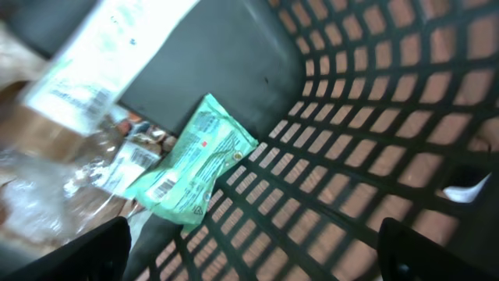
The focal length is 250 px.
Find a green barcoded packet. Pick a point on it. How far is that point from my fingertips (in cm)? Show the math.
Where the fingertips would meet: pixel (248, 230), depth ≈ 9.5 cm
Green barcoded packet: pixel (198, 159), depth ≈ 25.8 cm
Forward = object depth - fingertip depth = 25.8 - 9.5 = 16.3 cm
Right of the fingertips ≈ -5.2 cm
Down from the fingertips ≈ -1.5 cm
Straight-line distance = sqrt(forward^2 + right^2 + down^2) = sqrt(16.3^2 + (-5.2)^2 + (-1.5)^2) = 17.2 cm
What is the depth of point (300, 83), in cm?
31.8
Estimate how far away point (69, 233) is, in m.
0.227
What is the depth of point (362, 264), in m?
0.147
